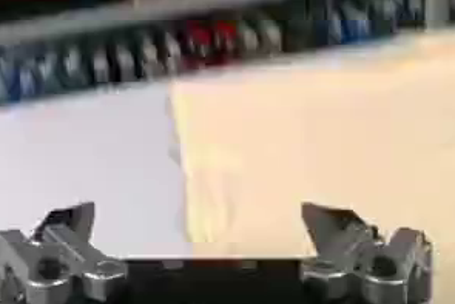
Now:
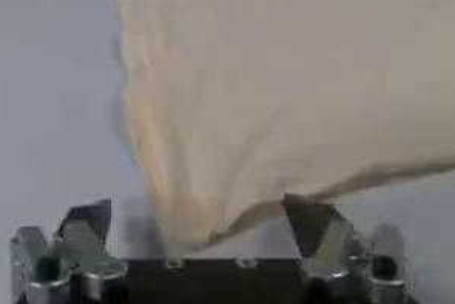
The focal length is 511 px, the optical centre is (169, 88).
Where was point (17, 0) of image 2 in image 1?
[92, 162]
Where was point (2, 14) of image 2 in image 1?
[79, 176]
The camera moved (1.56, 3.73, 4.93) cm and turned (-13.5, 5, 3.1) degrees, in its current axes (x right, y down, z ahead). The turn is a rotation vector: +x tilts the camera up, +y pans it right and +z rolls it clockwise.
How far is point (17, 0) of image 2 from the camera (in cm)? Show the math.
Same point in image 1: (92, 162)
Lens distortion: small
Without the rotation = (92, 162) rotated by (13.5, -5, -3.1) degrees = (47, 46)
Disparity in y = 46 - 0 = 46 px
Pixels from centre = 46 - 88 = -42 px
Depth = (focal length * move down - pixels from centre * move ahead) / disparity = (511 * 3.73 - (-42) * 4.93) / 46 = (1906.03 - (-207.06)) / 46 = 2113.09 / 46 = 45.9 cm
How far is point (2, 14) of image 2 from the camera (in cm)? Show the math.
Same point in image 1: (79, 176)
Lens distortion: small
Without the rotation = (79, 176) rotated by (13.5, -5, -3.1) degrees = (35, 61)
Disparity in y = 61 - 14 = 47 px
Pixels from centre = 61 - 88 = -27 px
Depth = (focal length * move down - pixels from centre * move ahead) / disparity = (511 * 3.73 - (-27) * 4.93) / 47 = (1906.03 - (-133.11)) / 47 = 2039.14 / 47 = 43.4 cm
